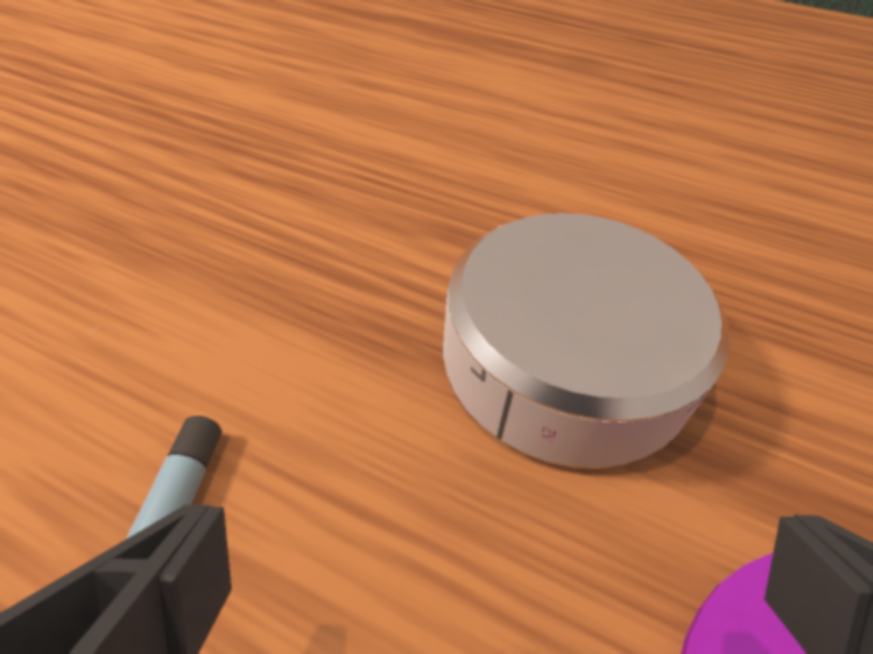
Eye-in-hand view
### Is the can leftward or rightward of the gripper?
Right

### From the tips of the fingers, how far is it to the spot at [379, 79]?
About 308 millimetres

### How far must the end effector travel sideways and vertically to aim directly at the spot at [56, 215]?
Left: 173 millimetres, up: 45 millimetres

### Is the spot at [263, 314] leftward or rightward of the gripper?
Left

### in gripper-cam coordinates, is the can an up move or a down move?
Up

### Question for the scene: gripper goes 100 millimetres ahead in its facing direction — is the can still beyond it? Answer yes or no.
No

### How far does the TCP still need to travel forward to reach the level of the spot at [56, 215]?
About 160 millimetres

